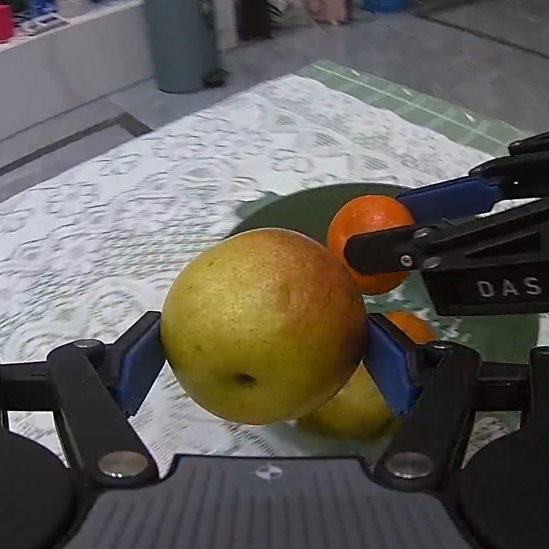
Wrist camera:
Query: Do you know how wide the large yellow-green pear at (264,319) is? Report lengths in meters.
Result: Approximately 0.055 m.
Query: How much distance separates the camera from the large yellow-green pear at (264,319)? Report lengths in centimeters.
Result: 11.9 cm or so.
